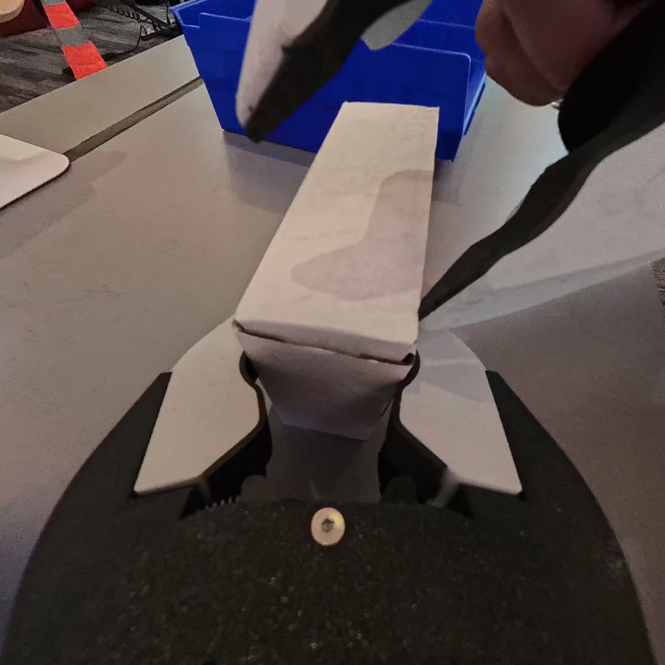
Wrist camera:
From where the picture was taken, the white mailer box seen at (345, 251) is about 87 mm away.
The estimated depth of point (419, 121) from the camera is 129 mm.
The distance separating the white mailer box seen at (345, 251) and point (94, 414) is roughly 183 mm.
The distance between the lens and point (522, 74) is 92 mm.
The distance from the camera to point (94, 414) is 168 mm.
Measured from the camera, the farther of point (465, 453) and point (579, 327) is point (579, 327).
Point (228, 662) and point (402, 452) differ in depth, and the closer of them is point (228, 662).
